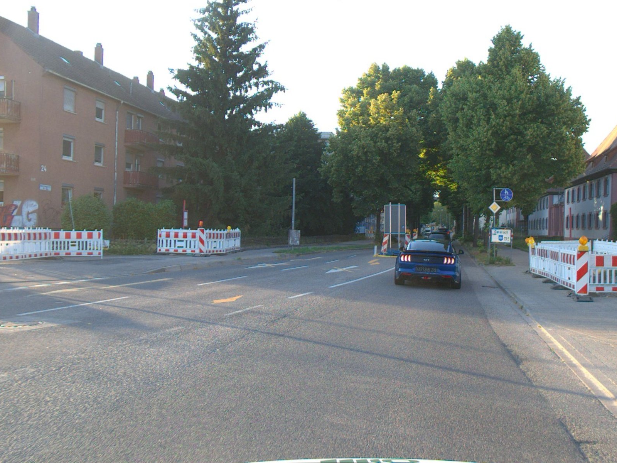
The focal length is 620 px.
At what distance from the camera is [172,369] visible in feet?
22.0

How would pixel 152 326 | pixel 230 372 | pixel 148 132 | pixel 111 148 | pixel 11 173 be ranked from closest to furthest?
pixel 230 372 < pixel 152 326 < pixel 11 173 < pixel 111 148 < pixel 148 132

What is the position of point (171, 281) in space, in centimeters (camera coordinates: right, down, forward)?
(-363, 127, 1677)

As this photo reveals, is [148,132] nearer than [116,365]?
No

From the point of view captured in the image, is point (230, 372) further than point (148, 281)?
No

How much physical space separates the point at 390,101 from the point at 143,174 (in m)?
27.0

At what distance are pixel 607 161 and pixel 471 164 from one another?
116 feet

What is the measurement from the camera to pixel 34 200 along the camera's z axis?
116ft

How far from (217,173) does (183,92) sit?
7.27m

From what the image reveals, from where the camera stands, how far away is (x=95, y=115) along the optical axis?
40.4m

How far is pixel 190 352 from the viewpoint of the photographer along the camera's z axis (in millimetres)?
7615

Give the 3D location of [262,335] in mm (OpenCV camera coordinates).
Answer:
(-646, 1404, 8915)

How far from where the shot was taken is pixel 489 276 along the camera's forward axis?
22.9 metres

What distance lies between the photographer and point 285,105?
45070 mm

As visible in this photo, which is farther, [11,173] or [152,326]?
[11,173]

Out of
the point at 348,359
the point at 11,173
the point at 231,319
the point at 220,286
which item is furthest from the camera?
the point at 11,173

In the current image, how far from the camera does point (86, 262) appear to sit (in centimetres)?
2163

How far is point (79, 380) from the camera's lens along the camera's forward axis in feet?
20.2

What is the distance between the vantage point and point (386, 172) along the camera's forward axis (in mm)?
52727

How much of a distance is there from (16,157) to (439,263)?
89.7 ft

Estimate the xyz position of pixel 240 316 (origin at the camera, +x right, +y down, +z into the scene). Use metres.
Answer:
(-1.16, 1.39, 10.71)

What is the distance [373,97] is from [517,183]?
35.0 metres

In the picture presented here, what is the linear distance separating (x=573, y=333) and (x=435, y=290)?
6.96 meters
